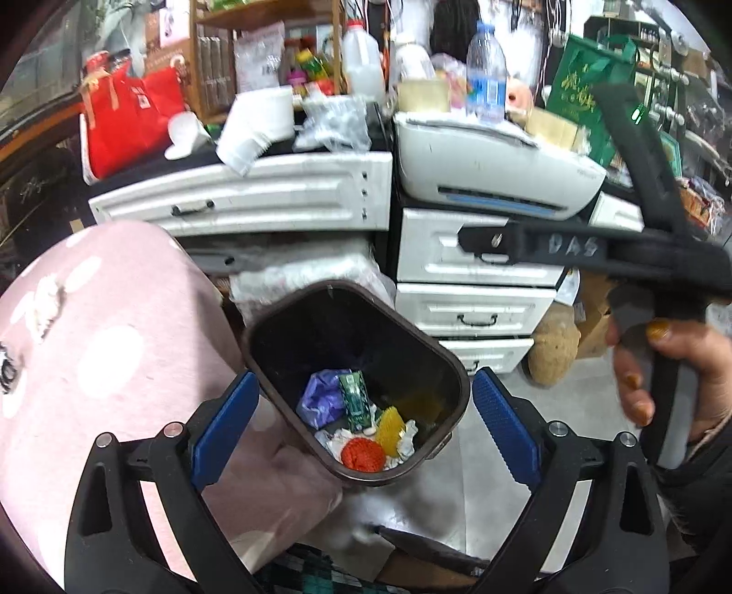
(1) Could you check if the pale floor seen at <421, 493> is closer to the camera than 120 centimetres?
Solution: yep
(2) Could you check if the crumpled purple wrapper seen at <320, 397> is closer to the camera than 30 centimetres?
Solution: nope
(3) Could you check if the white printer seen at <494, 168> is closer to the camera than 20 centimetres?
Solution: nope
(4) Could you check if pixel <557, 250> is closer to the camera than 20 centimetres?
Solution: yep
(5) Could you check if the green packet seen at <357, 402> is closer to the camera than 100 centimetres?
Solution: yep
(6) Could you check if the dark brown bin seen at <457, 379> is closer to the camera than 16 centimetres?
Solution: nope
